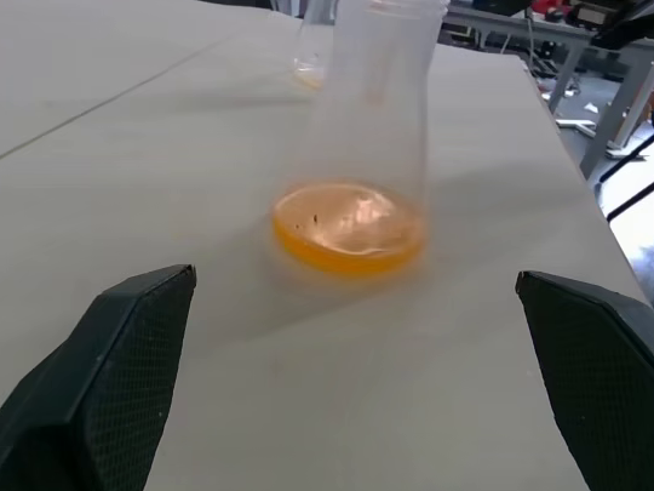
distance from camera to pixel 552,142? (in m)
About 0.442 m.
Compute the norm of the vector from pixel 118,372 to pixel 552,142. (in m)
About 0.460 m.
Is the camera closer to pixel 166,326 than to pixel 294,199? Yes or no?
Yes.
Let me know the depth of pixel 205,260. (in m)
About 0.226 m.
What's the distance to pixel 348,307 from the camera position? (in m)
About 0.212 m.
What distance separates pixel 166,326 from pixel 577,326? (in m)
About 0.070 m.
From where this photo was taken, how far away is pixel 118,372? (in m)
About 0.064 m.
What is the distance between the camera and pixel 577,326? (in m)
About 0.079 m.
